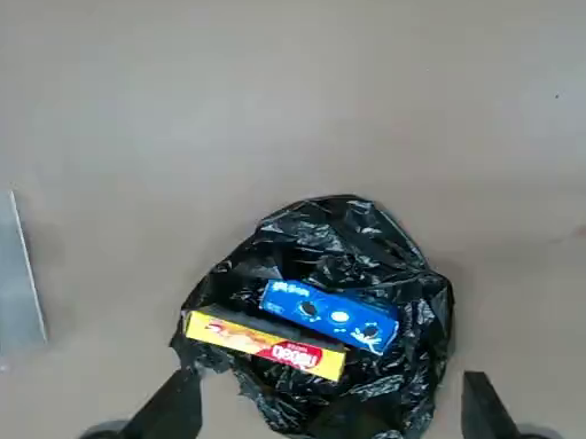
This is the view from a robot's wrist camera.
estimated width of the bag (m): 0.328
